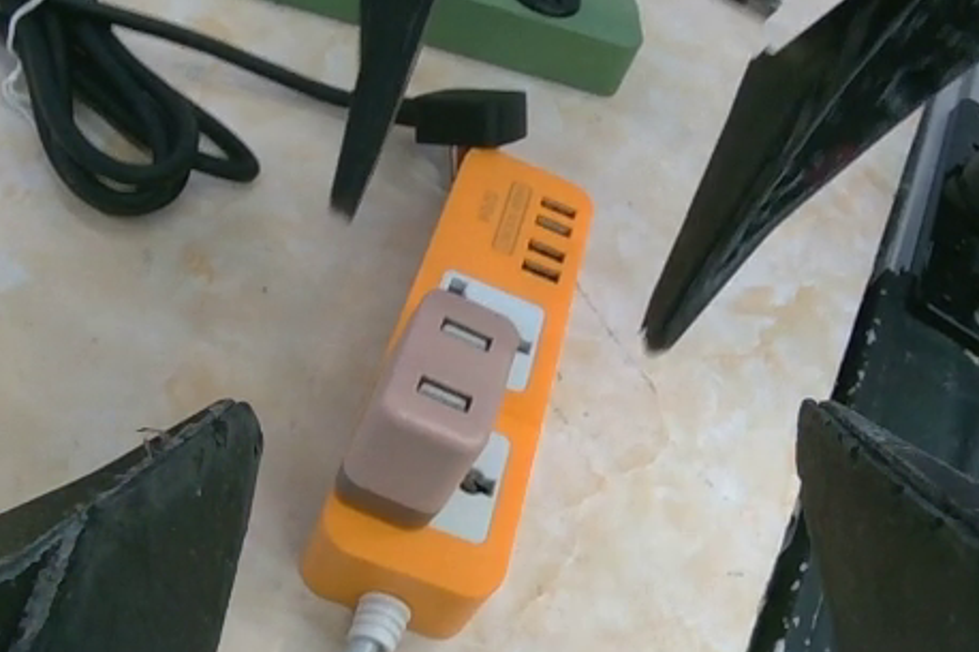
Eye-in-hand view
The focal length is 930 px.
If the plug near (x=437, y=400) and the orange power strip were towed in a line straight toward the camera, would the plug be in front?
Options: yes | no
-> yes
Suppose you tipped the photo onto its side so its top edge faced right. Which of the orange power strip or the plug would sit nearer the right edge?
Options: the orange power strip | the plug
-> the orange power strip
